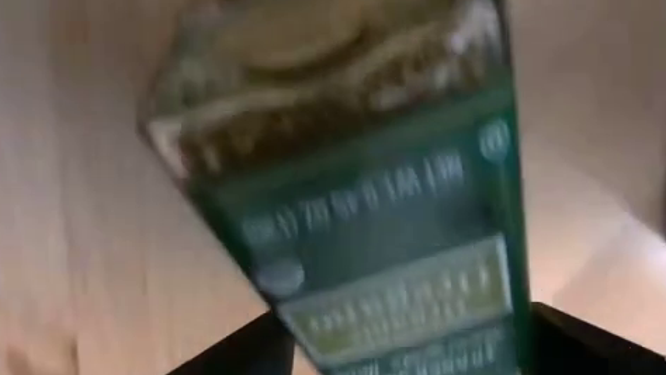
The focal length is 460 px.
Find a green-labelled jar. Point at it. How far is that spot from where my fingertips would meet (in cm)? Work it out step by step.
Where the fingertips would meet: at (401, 329), depth ≈ 10.9 cm
Green-labelled jar: at (375, 239), depth ≈ 6.3 cm
Forward = object depth - fingertip depth = 6.3 - 10.9 = -4.6 cm
Right of the fingertips ≈ -0.8 cm
Down from the fingertips ≈ -2.0 cm
Total distance = √(forward² + right² + down²) = √((-4.6)² + (-0.8)² + (-2.0)²) = 5.1 cm
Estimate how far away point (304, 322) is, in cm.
7.3
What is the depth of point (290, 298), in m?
0.069
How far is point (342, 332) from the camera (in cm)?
7.6
